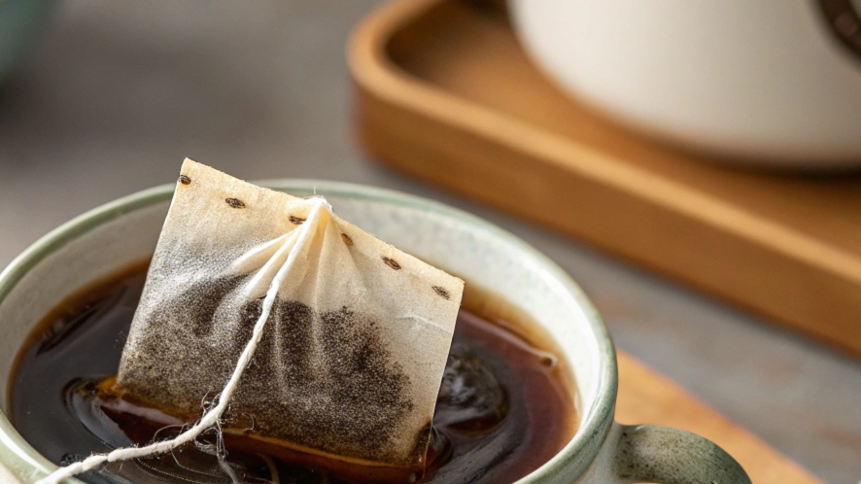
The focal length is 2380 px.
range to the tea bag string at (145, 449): 37.8 cm
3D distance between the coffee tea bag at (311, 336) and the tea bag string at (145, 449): 3.4 cm
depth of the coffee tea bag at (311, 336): 38.8 cm
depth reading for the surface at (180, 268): 39.1 cm
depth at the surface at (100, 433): 40.1 cm
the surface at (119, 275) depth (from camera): 43.7 cm
